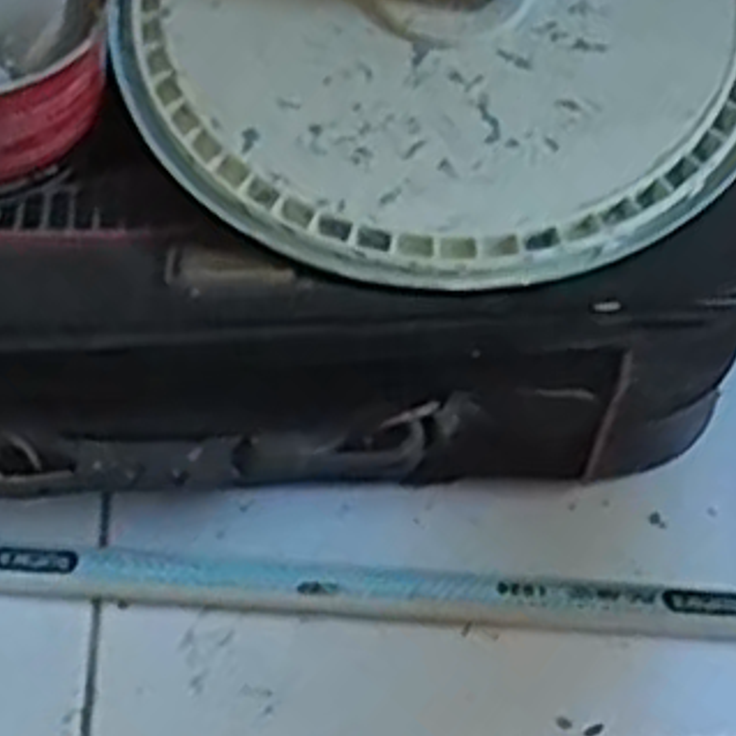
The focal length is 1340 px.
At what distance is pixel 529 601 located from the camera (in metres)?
0.627

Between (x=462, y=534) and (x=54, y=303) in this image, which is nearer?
(x=54, y=303)

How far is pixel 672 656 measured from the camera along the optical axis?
62.6cm

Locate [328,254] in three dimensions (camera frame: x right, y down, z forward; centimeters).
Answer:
(-1.6, -4.6, 54.4)

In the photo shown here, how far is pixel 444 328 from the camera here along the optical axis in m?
0.533

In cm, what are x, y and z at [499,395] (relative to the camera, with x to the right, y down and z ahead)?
(5.7, 1.2, 58.3)

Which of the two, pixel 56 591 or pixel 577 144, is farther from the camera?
pixel 56 591

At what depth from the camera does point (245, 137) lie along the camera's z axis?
567mm

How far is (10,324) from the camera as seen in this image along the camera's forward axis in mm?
530

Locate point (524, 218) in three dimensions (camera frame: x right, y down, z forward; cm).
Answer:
(6.5, -6.2, 54.7)

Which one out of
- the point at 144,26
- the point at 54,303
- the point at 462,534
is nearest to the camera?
the point at 54,303

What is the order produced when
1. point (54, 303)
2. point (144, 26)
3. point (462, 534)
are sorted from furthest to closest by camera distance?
point (462, 534) → point (144, 26) → point (54, 303)

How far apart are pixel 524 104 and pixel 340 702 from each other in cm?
27.9

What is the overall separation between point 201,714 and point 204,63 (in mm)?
290

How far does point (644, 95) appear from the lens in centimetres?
57.2

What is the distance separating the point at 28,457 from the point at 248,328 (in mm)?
118

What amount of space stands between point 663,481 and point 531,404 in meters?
0.112

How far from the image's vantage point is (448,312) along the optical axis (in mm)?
534

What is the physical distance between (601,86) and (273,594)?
0.896ft

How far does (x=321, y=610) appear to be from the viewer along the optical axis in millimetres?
631

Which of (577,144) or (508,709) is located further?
(508,709)

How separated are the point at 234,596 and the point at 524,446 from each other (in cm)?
15.2

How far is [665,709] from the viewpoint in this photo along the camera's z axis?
2.036ft
